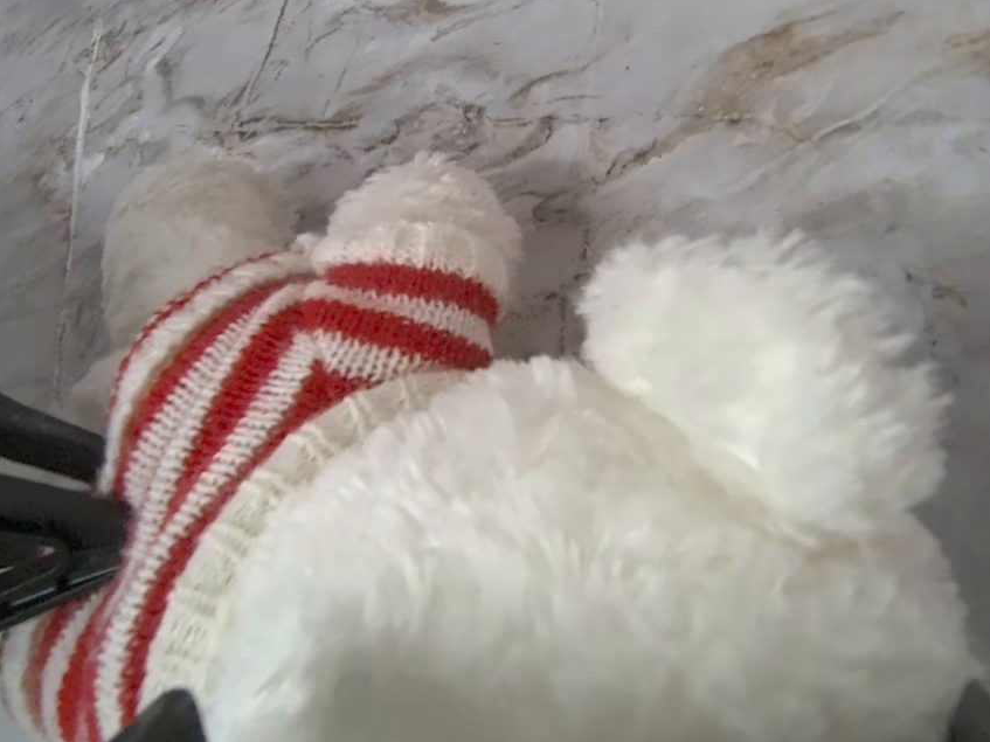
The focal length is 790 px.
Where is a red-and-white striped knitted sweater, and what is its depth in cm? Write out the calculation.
Pixel: (281, 337)
Edges: (5, 688), (401, 252)
Apparent size = sqrt((401 - 5)^2 + (688 - 252)^2) = 589 px
True size ≈ 12.7 cm
Depth = focal length * true size / apparent size = 790 * 12.7 / 589 = 17.0 cm
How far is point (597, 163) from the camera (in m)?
0.260
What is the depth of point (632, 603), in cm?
9.3
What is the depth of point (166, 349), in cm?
17.1
